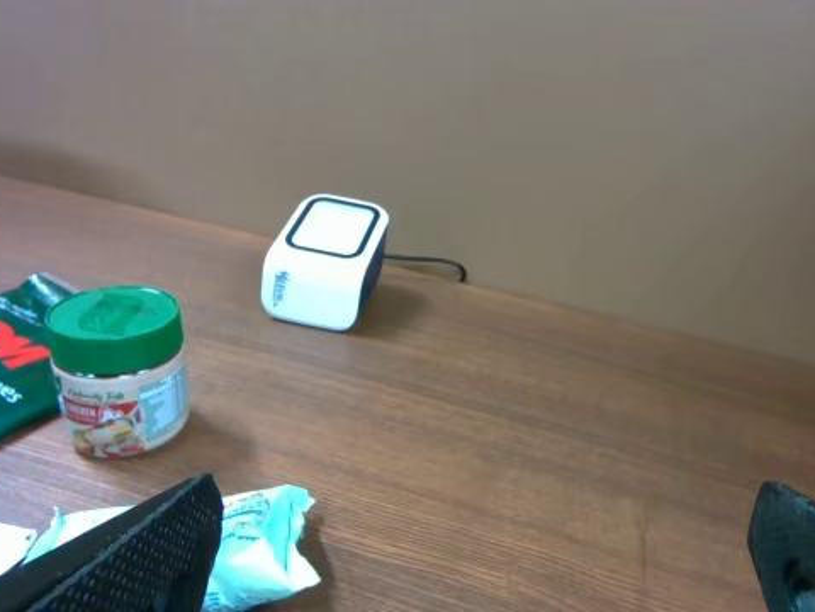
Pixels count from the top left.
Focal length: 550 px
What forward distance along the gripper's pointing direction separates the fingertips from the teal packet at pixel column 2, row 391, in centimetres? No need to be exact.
Approximately 21cm.
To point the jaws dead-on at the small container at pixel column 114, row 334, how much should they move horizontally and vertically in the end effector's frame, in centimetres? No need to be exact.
It's 20cm left and 7cm down.
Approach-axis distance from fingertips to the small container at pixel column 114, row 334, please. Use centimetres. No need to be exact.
Around 19cm forward.
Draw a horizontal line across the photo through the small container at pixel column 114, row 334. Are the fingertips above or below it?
In the photo, the fingertips are below the small container at pixel column 114, row 334.
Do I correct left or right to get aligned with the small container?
left
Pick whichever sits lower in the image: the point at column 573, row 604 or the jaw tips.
The point at column 573, row 604 is lower in the image.
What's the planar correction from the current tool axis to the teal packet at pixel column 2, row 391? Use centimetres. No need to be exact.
Shift 30cm left and 12cm down.
